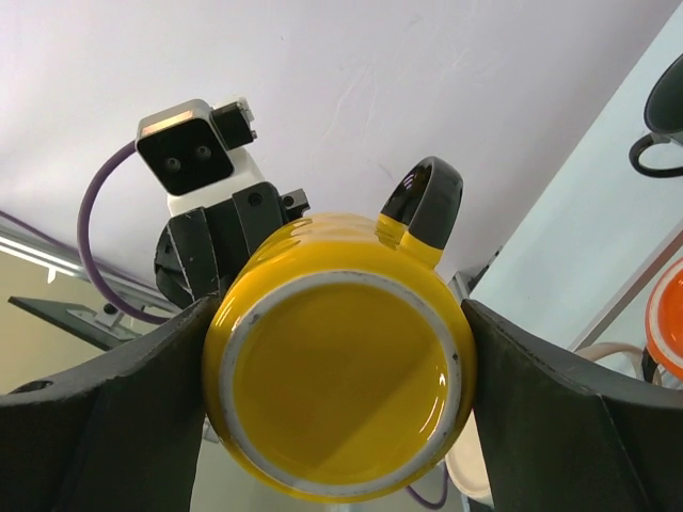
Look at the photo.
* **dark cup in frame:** YES
